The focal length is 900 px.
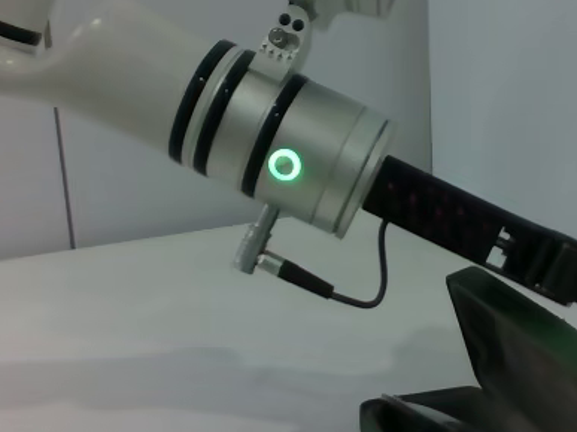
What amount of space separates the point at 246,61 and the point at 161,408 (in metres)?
0.24

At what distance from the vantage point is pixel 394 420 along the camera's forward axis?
1.523ft

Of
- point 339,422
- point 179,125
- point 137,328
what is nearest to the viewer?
point 179,125

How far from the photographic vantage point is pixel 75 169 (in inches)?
33.80

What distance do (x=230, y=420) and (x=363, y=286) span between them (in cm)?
23.7

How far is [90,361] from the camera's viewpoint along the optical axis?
609 millimetres

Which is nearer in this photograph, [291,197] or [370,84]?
[291,197]

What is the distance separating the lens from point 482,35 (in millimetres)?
883

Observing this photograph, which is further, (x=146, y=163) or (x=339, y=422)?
(x=146, y=163)

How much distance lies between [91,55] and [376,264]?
45.4cm

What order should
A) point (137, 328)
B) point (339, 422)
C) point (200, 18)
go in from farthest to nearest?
point (200, 18) → point (137, 328) → point (339, 422)

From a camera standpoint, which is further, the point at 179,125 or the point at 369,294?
the point at 369,294

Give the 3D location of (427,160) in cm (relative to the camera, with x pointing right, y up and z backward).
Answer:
(15.8, 6.4, -101.8)

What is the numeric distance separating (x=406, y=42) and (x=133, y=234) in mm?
356

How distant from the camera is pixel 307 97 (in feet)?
1.22

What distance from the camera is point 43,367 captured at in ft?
1.98

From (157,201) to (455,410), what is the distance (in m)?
0.49

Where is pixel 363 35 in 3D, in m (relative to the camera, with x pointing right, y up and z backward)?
(0.079, 0.191, -0.949)

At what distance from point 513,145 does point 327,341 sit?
0.35 m

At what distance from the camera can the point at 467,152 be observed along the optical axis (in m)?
0.94

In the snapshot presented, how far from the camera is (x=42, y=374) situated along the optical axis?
592 mm

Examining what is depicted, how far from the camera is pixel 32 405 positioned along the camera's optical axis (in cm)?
54.9

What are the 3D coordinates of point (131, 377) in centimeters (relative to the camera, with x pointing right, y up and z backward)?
(-9.9, -10.2, -57.9)
